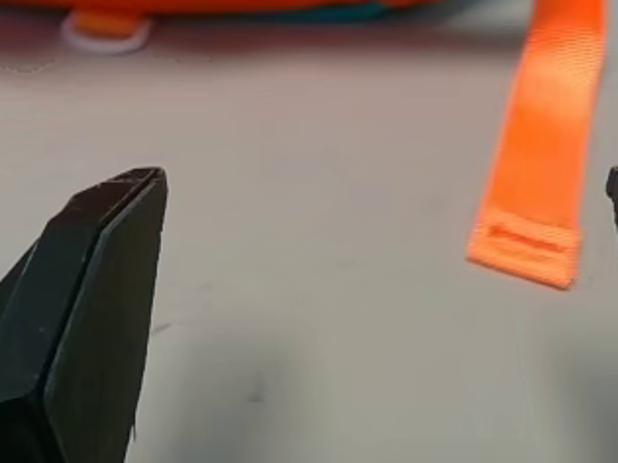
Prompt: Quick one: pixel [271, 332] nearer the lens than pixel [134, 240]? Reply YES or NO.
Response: NO

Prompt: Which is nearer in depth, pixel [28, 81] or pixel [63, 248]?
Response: pixel [63, 248]

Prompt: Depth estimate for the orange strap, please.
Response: approx. 9 in

